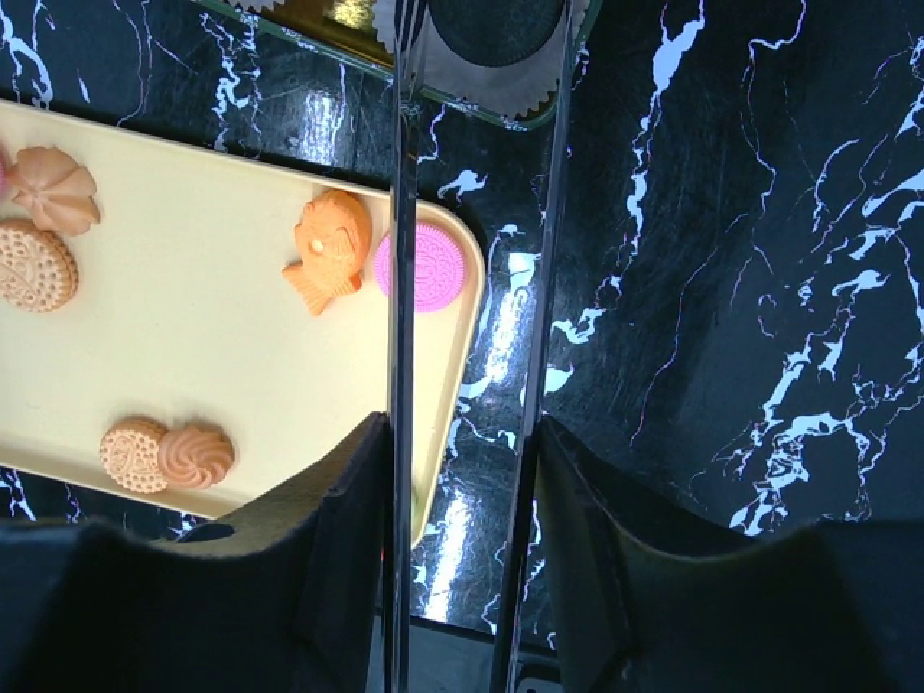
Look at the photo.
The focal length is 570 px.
Quick check: is the orange cookie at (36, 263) left or right of the hand in the frame?

Left.

Should the yellow tray at (184, 328) be slid right or left to be centred horizontally, assuming the camera doesn't move?

Right.

